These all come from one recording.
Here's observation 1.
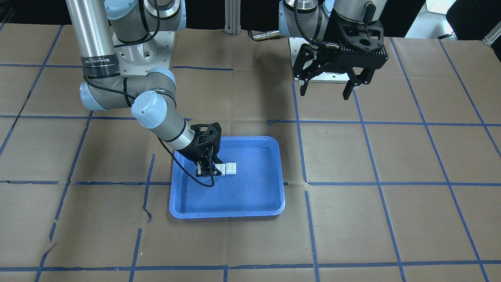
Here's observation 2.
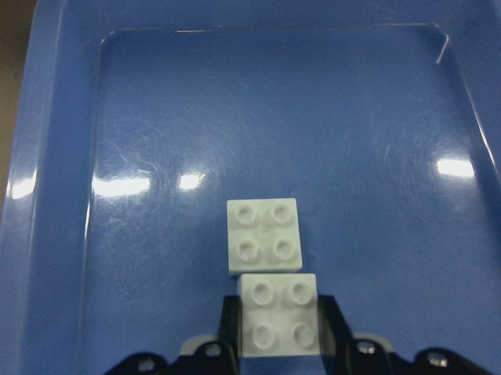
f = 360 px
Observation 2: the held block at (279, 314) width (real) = 30mm
